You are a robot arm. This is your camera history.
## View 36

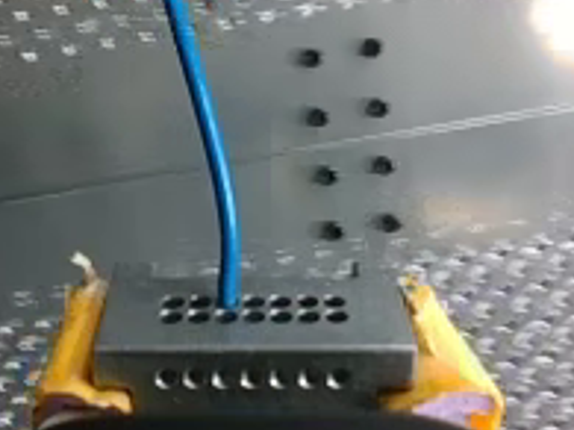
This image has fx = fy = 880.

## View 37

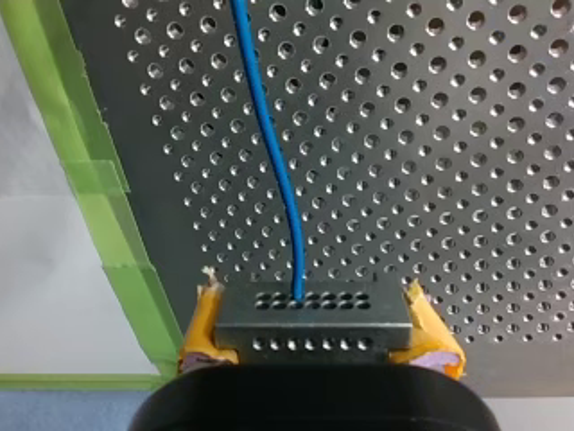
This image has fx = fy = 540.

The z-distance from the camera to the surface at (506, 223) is 13.3 inches.
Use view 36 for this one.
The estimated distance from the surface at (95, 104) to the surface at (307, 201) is 4.7 inches.
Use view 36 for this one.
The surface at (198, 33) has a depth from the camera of 17.2 inches.
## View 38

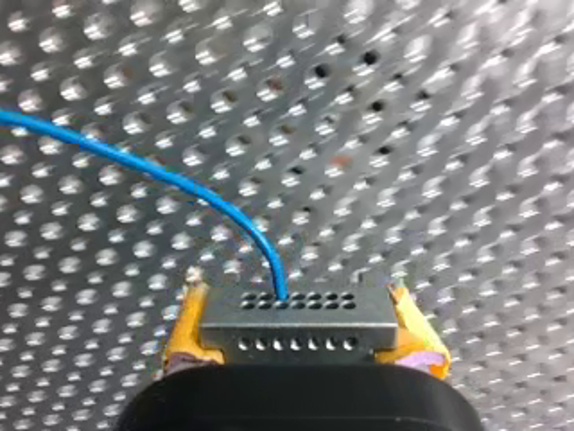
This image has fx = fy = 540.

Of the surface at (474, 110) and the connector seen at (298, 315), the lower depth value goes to the connector seen at (298, 315).
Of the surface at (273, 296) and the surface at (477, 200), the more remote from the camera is the surface at (477, 200).
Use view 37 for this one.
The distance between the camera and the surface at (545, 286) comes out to 14.3 inches.
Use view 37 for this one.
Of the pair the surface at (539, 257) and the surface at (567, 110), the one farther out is the surface at (539, 257).
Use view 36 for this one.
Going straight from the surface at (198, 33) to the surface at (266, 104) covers 1.9 inches.
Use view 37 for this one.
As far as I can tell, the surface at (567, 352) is 15.3 inches from the camera.
